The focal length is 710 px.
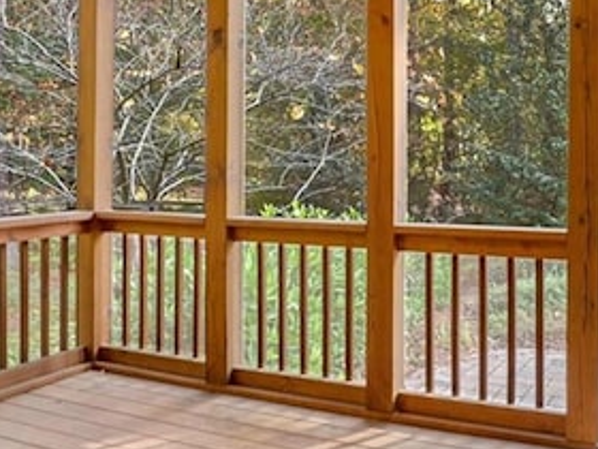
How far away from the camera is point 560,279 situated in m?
2.96

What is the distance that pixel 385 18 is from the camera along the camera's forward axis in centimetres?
313

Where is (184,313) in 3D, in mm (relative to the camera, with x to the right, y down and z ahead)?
(-624, 488, 4123)

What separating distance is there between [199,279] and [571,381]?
200cm

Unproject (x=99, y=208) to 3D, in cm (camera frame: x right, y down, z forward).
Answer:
(-112, -10, 419)

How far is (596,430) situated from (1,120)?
3.24 m

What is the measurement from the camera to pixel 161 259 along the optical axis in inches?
161

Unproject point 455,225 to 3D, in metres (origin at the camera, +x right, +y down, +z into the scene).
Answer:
(0.70, 0.00, 3.13)

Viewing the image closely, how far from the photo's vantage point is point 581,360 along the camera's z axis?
9.14ft

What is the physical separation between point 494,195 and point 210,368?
1718mm

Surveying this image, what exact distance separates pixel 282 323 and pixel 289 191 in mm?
671

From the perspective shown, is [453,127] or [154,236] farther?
[154,236]

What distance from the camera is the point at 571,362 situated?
2813mm

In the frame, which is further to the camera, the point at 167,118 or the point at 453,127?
the point at 167,118

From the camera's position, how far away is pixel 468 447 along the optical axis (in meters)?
2.90

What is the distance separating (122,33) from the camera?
419cm

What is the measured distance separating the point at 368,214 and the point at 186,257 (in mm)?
1262

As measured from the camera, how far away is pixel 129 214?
408 cm

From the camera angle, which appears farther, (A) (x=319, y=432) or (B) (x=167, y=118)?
(B) (x=167, y=118)

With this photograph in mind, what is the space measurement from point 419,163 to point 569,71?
2.64ft

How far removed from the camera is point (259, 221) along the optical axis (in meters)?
3.62
